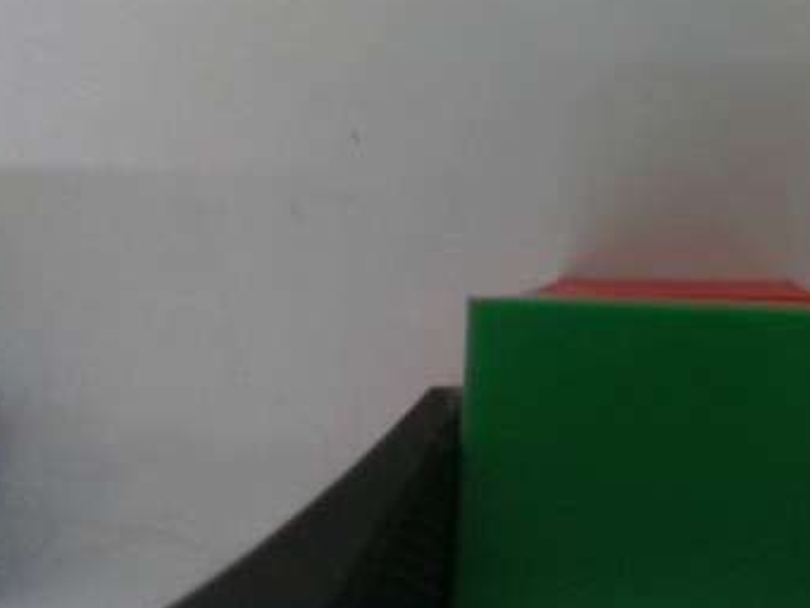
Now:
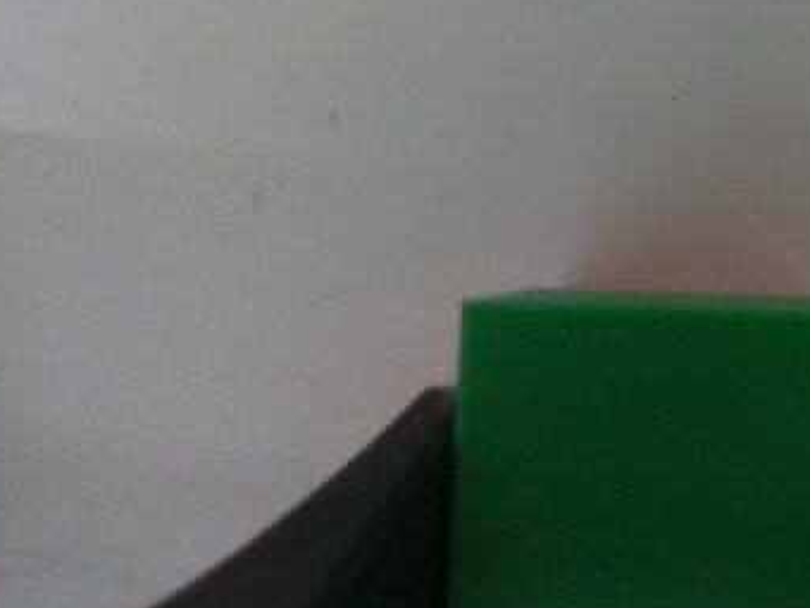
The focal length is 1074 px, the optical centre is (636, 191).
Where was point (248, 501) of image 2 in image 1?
[304, 472]
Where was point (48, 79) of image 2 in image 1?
[111, 122]
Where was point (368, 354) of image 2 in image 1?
[397, 338]
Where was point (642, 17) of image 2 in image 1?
[615, 30]
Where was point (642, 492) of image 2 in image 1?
moved
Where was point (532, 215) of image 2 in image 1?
[531, 209]
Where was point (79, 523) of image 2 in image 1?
[161, 499]
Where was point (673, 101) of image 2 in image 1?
[647, 101]
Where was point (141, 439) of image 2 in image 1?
[209, 424]
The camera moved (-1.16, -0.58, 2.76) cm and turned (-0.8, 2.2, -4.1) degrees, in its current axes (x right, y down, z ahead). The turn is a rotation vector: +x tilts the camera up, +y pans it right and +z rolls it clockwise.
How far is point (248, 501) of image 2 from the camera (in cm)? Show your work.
Same point in image 1: (304, 472)
Lens distortion: small
With the camera's turn undone = (304, 472) rotated by (0.8, -2.2, 4.1) degrees = (240, 433)
Shift in y = 433 - 501 = -68 px
Pixels from centre = 433 - 191 = 242 px
Depth = (focal length * move down - pixels from centre * move ahead) / shift = (1074 * (-0.58) - 242 * 2.76) / (-68) = (-622.92 - 667.92) / (-68) = -1290.84 / (-68) = 19.0 cm
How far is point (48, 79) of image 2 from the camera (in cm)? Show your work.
Same point in image 1: (111, 122)
Lens distortion: small
With the camera's turn undone = (111, 122) rotated by (0.8, -2.2, 4.1) degrees = (65, 66)
Shift in x = 65 - 48 = 17 px
Pixels from centre = 65 - 636 = -571 px
Depth = (focal length * move right - pixels from centre * move ahead) / shift = (1074 * (-1.16) - (-571) * 2.76) / 17 = (-1245.84 - (-1575.96)) / 17 = 330.12 / 17 = 19.4 cm
